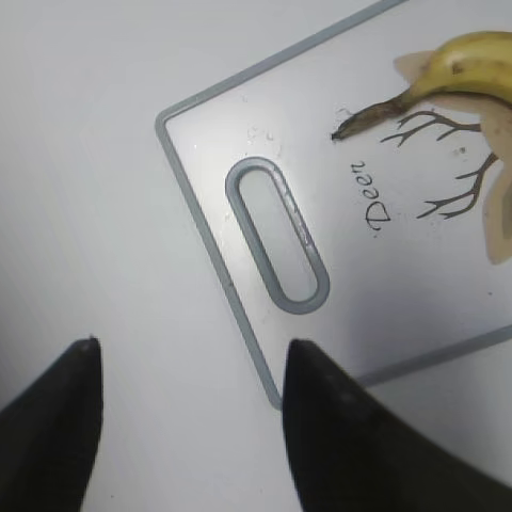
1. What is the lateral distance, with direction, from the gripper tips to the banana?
0.164 meters right
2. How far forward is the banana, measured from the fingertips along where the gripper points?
roughly 0.213 meters
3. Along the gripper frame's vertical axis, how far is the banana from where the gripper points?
0.061 meters up
